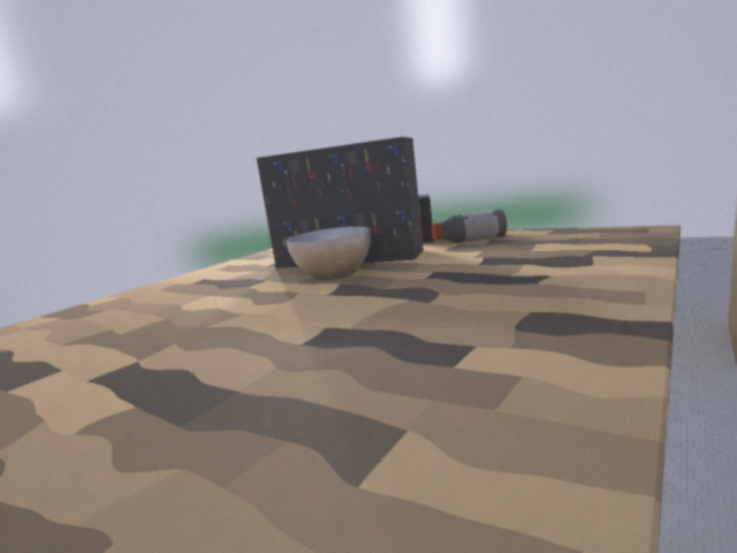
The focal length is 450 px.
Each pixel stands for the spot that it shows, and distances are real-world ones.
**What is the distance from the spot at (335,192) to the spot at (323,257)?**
0.147 m

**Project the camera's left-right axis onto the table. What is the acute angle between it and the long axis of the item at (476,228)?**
5 degrees

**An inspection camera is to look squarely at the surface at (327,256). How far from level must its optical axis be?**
17 degrees

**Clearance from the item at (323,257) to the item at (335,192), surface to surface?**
0.006 m

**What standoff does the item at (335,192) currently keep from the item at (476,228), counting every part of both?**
0.028 m

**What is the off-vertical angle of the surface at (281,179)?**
0 degrees

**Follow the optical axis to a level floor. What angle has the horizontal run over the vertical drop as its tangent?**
77 degrees

